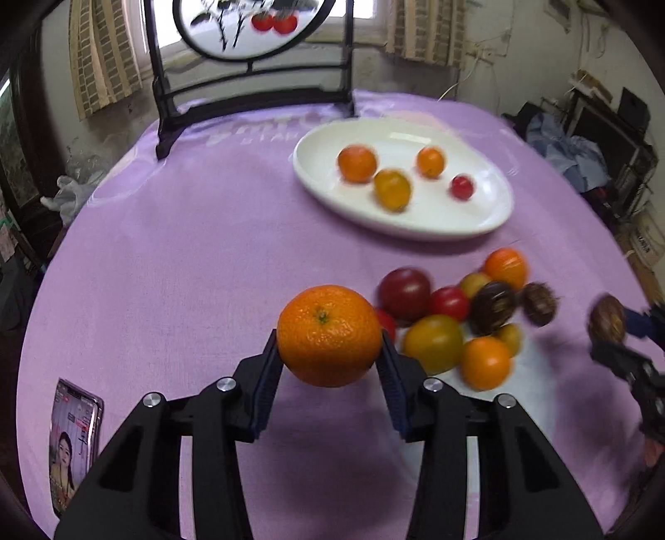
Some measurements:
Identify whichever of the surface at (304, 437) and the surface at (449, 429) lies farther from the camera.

surface at (304, 437)

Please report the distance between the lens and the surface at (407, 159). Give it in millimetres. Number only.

308

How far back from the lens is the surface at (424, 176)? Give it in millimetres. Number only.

283

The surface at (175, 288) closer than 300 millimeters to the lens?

yes

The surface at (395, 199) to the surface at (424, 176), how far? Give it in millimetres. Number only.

100

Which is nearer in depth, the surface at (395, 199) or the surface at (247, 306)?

surface at (247, 306)

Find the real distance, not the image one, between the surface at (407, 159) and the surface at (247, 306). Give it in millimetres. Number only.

273

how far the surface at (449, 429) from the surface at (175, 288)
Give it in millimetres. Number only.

213

